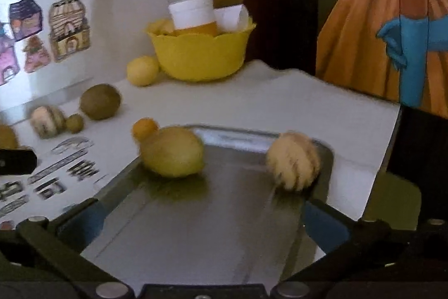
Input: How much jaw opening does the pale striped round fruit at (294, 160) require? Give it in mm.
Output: about 51mm
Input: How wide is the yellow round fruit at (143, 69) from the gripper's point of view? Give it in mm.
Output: about 66mm
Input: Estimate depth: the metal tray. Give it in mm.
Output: about 279mm
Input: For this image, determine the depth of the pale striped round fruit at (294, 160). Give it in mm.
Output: about 271mm
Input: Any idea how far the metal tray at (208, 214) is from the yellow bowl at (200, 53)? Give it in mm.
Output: about 319mm
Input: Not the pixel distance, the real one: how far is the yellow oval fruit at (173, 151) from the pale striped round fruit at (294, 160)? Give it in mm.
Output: about 117mm
